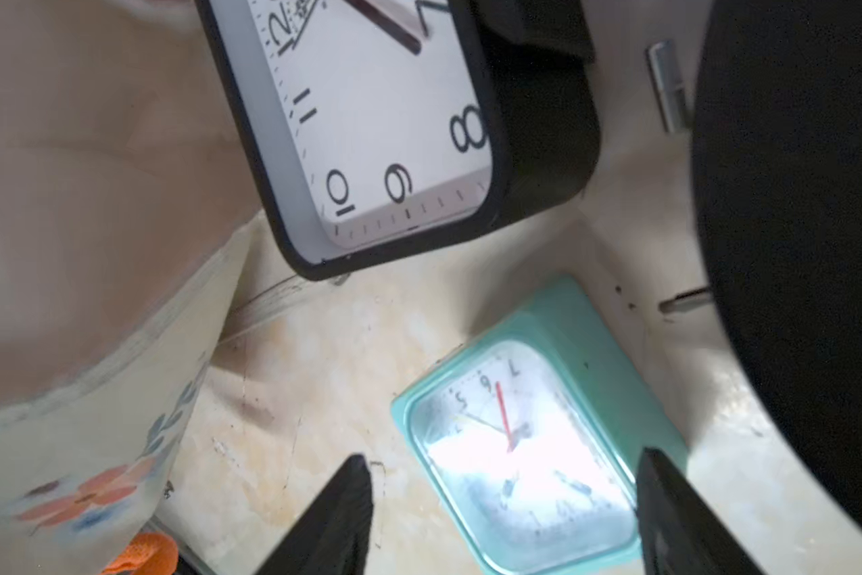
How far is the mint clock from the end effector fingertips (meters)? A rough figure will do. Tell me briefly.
About 0.02 meters from the mint clock.
